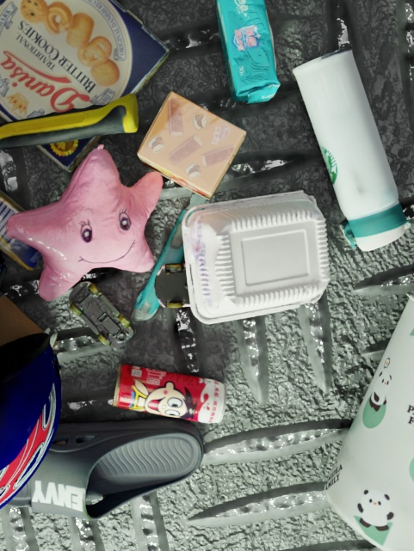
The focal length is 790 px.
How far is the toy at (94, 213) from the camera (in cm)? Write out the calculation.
Edges: (26, 245), (161, 175)
Actual span across the view: about 16.8 cm
Span in the image = sqrt((161 - 26)^2 + (245 - 175)^2) = 152 px
Depth = focal length * actual span / span in the image = 790 * 16.8 / 152 = 87.3 cm
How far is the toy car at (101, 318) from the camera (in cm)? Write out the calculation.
Edges: (74, 287), (125, 342)
Actual span across the view: about 9.2 cm
Span in the image = sqrt((125 - 74)^2 + (342 - 287)^2) = 75 px
Depth = focal length * actual span / span in the image = 790 * 9.2 / 75 = 96.9 cm
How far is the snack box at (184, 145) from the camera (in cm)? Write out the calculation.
Edges: (150, 125), (228, 168)
Actual span across the view: about 10.0 cm
Span in the image = sqrt((228 - 150)^2 + (168 - 125)^2) = 89 px
Depth = focal length * actual span / span in the image = 790 * 10.0 / 89 = 88.8 cm
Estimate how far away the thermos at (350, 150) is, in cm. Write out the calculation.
Edges: (321, 56), (381, 246)
Actual span across the view: about 22.7 cm
Span in the image = sqrt((381 - 321)^2 + (246 - 56)^2) = 199 px
Depth = focal length * actual span / span in the image = 790 * 22.7 / 199 = 90.1 cm
